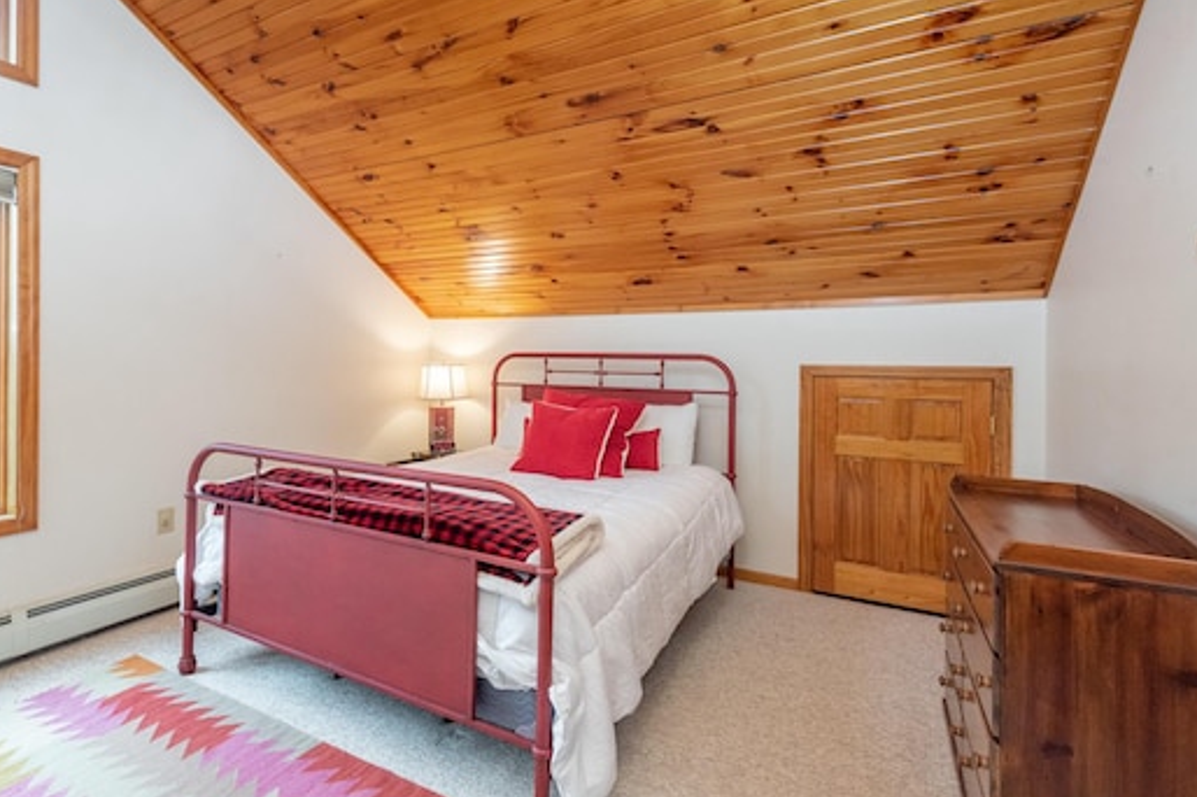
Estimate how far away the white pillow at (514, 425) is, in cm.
379.7
